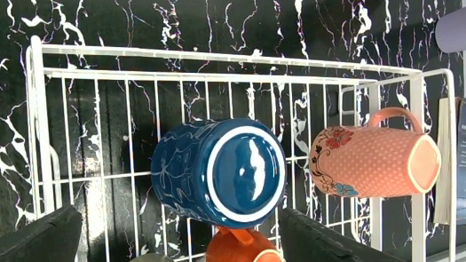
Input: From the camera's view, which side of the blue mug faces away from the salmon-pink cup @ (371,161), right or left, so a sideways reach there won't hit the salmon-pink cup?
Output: Left
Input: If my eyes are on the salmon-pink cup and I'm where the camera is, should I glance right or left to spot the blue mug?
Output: Left
